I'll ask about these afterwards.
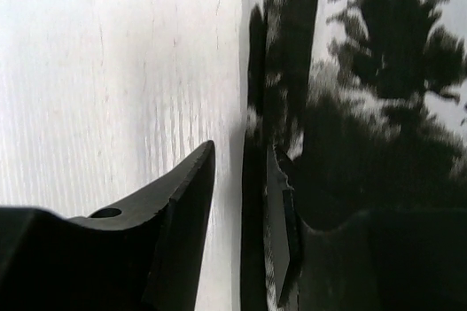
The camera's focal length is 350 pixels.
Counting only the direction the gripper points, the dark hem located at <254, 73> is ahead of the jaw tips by 1.4 inches.
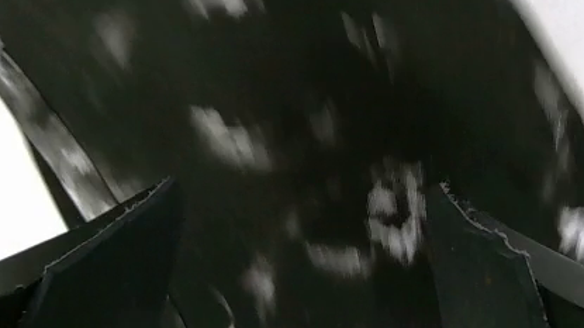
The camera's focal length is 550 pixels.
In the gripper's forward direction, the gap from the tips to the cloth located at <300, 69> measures 3.1 inches.
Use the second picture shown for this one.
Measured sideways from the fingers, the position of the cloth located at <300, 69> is 0.2 inches to the left.
